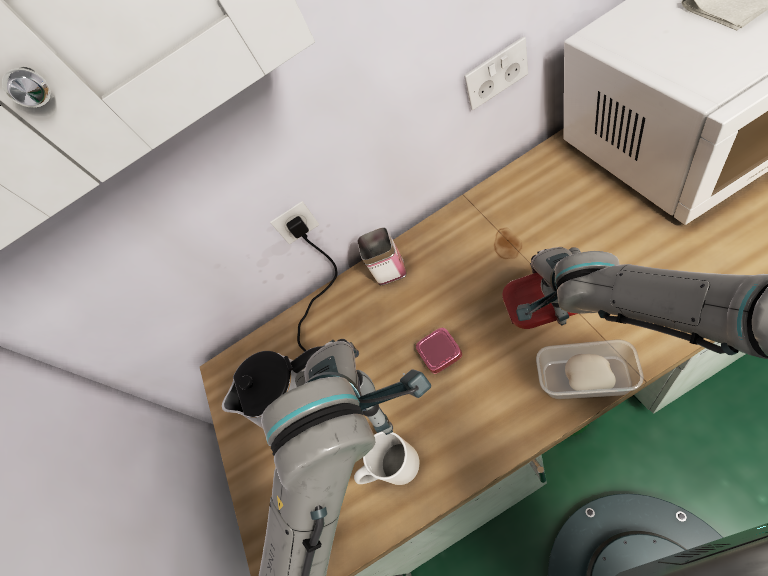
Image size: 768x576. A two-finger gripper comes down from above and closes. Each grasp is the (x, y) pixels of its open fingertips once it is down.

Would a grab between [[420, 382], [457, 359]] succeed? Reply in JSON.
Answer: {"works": false, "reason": "finger_hits_object"}

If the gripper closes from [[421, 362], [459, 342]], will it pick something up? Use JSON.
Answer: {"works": true}

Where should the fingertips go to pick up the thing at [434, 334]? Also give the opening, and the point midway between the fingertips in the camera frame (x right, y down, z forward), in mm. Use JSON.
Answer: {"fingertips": [[421, 363], [457, 339]], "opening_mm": 90, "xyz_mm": [116, 133, 917]}

